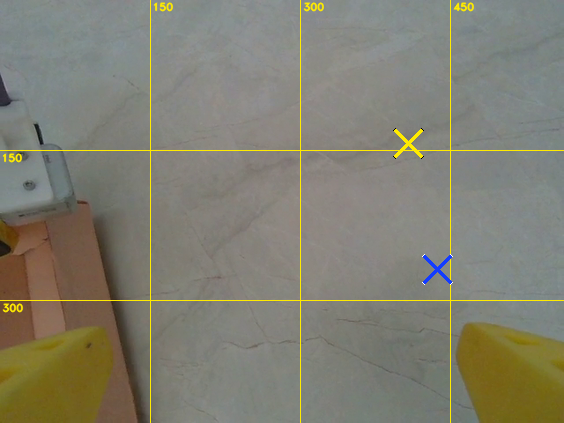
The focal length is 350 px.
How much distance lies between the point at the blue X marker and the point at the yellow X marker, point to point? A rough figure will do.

3 inches

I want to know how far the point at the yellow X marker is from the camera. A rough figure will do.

9 inches

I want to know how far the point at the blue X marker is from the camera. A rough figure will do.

8 inches

